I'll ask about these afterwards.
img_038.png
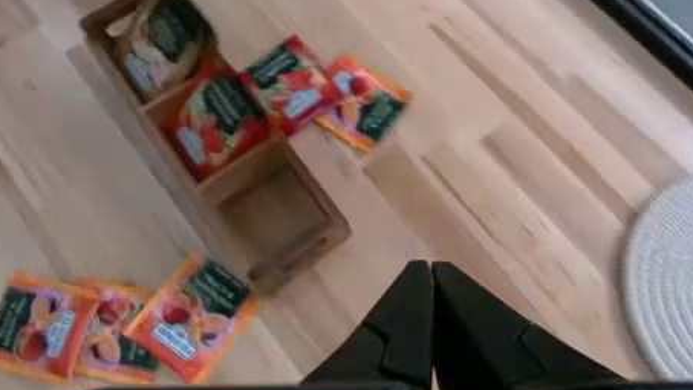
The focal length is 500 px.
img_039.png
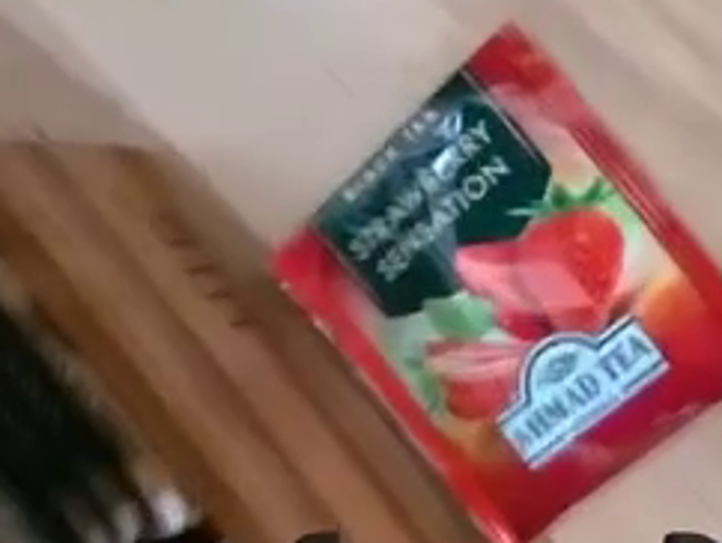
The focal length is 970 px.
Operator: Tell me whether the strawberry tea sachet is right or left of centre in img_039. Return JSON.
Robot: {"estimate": "right"}
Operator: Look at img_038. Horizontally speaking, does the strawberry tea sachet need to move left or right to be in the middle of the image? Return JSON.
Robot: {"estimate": "right"}
